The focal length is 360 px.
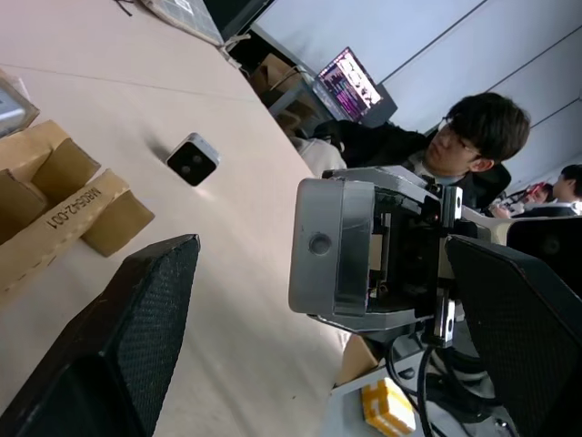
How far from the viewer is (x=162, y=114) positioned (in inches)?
15.83

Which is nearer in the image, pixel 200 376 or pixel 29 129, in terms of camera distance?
pixel 29 129

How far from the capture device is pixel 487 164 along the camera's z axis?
1056 mm

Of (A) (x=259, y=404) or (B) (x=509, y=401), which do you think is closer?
(B) (x=509, y=401)

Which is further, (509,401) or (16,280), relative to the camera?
(16,280)

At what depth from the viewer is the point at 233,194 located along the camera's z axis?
426 millimetres

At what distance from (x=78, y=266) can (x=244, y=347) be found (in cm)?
14.4

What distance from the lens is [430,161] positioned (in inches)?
43.32

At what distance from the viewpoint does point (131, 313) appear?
2.42 inches

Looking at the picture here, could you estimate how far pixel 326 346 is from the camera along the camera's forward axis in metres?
0.40

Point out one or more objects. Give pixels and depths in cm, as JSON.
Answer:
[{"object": "lit screen", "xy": [350, 84], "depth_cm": 159.8}]

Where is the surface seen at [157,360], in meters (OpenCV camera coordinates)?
(-0.027, 0.028, 0.071)

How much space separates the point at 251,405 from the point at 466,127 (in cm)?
99.8

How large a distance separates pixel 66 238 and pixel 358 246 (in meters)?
0.16

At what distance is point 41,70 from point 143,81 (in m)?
0.13

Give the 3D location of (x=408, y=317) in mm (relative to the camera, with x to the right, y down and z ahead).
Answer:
(50, 41, 151)

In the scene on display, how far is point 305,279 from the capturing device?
0.11 m

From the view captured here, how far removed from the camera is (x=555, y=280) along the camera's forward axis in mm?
68
